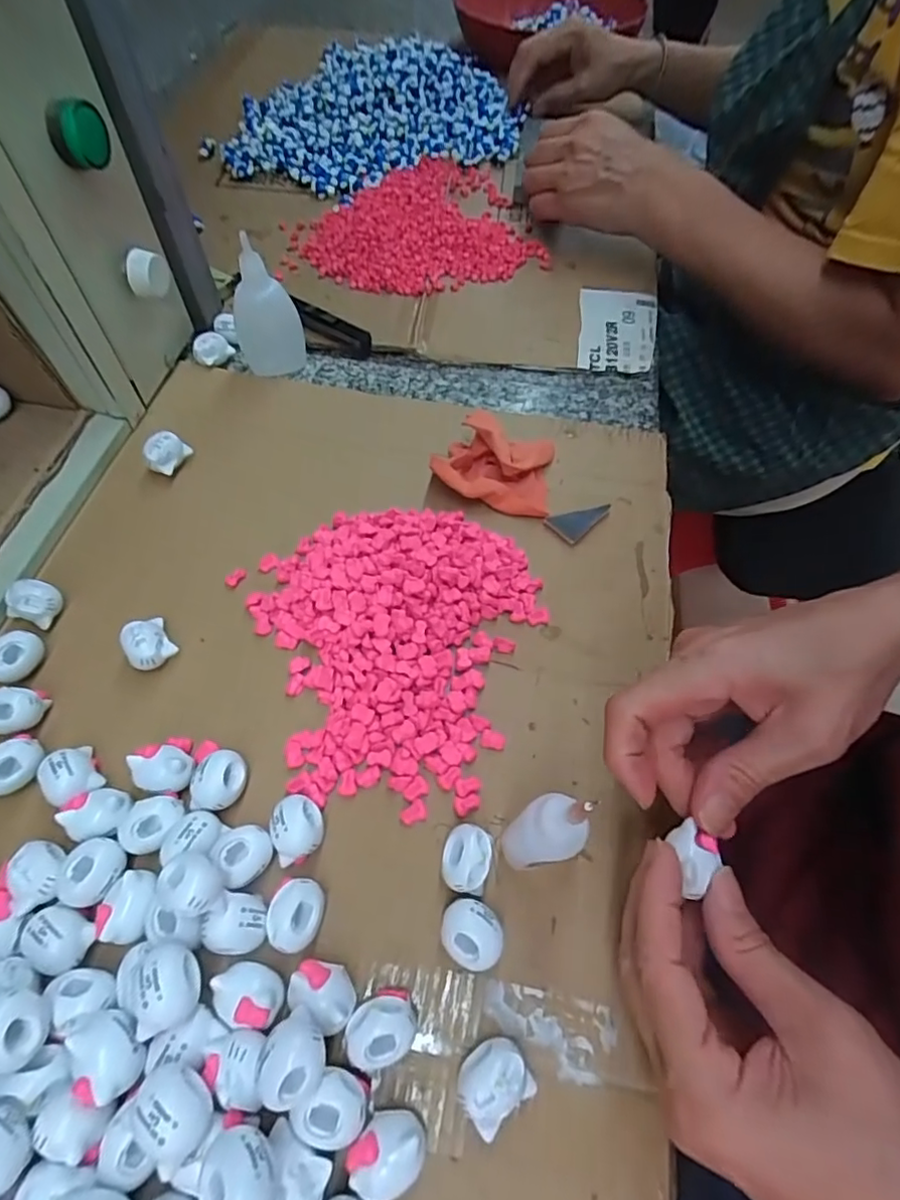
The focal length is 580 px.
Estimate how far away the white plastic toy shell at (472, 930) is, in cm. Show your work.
Endpoints: (472, 897), (472, 972)
True span ≈ 3.0 cm
Span in the image = 972 - 897 = 75 px
Distance = focal length · true span / span in the image = 580 · 3.0 / 75 = 23.2 cm
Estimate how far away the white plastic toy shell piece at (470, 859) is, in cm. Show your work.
Endpoints: (466, 822), (466, 895)
True span ≈ 3.1 cm
Span in the image = 895 - 822 = 73 px
Distance = focal length · true span / span in the image = 580 · 3.1 / 73 = 24.6 cm
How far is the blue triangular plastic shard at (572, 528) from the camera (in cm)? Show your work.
Endpoints: (543, 523), (610, 509)
True span ≈ 4.1 cm
Span in the image = √((610 - 543)² + (523 - 509)²) = 68 px
Distance = focal length · true span / span in the image = 580 · 4.1 / 68 = 35.0 cm
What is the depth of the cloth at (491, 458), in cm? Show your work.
Endpoints: (431, 457), (549, 513)
True span ≈ 8.1 cm
Span in the image = √((549 - 431)² + (513 - 457)²) = 131 px
Distance = focal length · true span / span in the image = 580 · 8.1 / 131 = 35.9 cm
